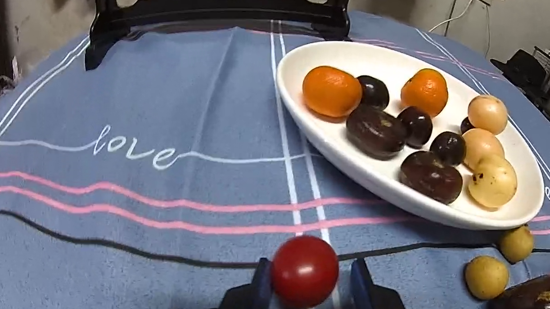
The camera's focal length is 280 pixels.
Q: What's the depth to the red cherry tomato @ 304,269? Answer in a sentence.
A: Looking through the camera, the red cherry tomato @ 304,269 is about 108 millimetres away.
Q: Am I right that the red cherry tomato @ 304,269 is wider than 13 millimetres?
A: yes
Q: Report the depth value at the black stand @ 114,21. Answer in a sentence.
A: The camera is separated from the black stand @ 114,21 by 255 millimetres.
